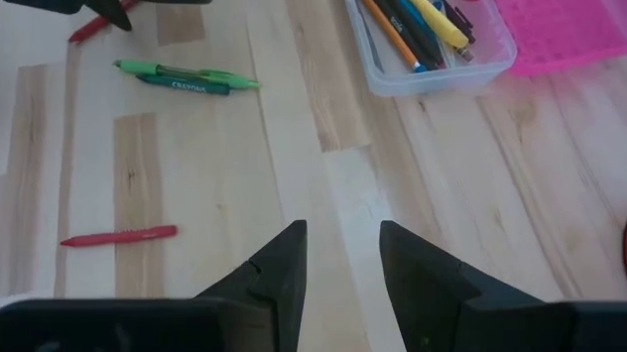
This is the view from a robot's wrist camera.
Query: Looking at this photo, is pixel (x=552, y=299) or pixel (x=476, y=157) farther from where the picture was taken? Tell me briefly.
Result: Of pixel (x=552, y=299) and pixel (x=476, y=157), the one with the larger depth is pixel (x=476, y=157).
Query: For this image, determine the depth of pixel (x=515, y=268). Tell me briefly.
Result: Along the camera's viewing axis, pixel (x=515, y=268) is 25.2 centimetres out.
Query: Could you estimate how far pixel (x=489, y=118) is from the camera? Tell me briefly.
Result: Looking through the camera, pixel (x=489, y=118) is about 29.9 centimetres away.
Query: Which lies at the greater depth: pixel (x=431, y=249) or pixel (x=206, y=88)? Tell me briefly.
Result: Of pixel (x=431, y=249) and pixel (x=206, y=88), the one sitting further away is pixel (x=206, y=88).
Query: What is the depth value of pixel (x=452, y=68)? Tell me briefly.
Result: Pixel (x=452, y=68) lies at roughly 27.6 centimetres from the camera.
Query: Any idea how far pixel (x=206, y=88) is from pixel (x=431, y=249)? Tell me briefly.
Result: The estimated distance from pixel (x=431, y=249) to pixel (x=206, y=88) is 27.0 centimetres.
